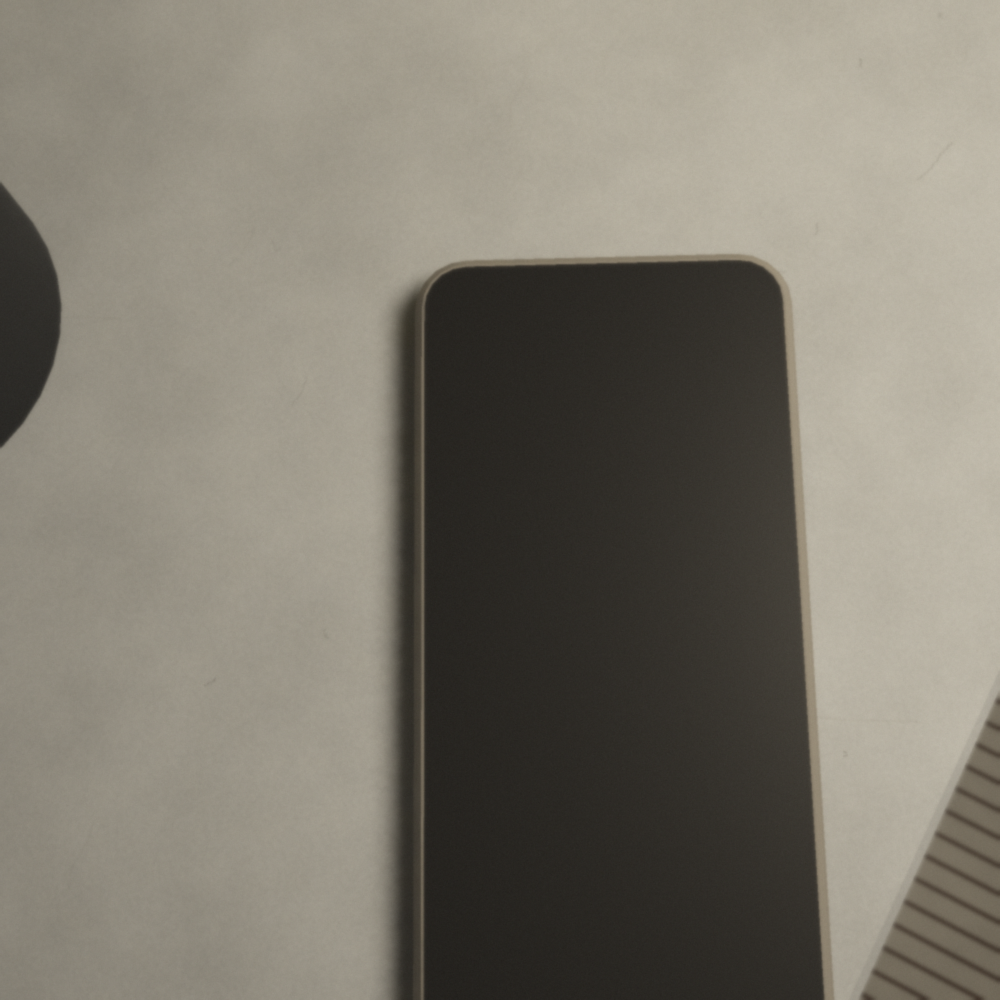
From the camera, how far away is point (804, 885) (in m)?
0.274

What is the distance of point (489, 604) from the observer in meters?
0.289

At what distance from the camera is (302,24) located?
0.329m

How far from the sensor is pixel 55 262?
0.318 metres

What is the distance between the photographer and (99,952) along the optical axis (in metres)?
0.284

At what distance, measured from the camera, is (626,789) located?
0.279 m

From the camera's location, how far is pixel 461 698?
11.20 inches

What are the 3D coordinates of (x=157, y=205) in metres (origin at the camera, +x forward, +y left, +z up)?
(0.320, 0.071, 0.061)

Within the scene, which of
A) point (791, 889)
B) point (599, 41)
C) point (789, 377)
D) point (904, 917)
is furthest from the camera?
point (904, 917)

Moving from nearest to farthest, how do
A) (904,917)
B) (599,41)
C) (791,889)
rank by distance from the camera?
(791,889), (599,41), (904,917)

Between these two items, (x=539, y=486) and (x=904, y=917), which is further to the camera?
(x=904, y=917)

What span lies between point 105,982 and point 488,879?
0.241 feet

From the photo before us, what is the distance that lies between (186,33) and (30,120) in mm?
38

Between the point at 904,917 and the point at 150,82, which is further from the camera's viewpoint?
the point at 904,917

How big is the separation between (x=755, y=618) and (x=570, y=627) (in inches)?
1.35

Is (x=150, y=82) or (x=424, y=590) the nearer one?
(x=424, y=590)

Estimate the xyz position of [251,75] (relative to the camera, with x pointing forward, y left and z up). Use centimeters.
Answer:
(32.6, 5.3, 9.0)

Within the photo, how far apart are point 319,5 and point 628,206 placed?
8.1 centimetres

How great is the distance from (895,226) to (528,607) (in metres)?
0.109

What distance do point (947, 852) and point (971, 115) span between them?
3.072ft

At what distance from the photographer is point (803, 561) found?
289 mm

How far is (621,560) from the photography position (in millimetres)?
290

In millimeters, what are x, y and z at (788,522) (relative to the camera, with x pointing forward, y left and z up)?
(290, -54, -4)
